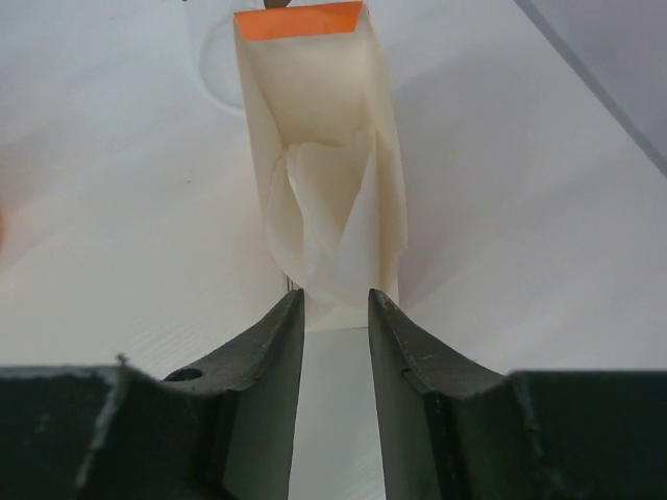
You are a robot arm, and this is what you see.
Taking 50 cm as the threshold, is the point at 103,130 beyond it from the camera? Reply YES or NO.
NO.
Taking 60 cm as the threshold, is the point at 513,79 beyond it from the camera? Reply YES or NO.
NO.
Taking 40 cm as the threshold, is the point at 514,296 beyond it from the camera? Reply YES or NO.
NO.
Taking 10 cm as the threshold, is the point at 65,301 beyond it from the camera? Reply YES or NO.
YES.
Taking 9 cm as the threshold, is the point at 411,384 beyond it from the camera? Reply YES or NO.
NO.
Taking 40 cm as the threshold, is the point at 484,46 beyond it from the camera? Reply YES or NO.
NO.
